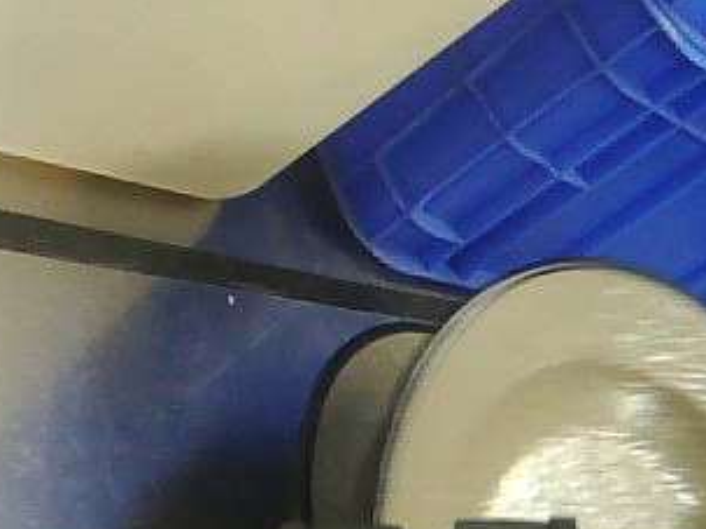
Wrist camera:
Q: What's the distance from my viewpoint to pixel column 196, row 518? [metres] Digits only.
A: 0.354
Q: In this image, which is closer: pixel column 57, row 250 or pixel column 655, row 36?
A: pixel column 57, row 250
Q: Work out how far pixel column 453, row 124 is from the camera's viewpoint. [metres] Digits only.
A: 0.472
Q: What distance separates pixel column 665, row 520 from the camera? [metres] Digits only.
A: 0.364
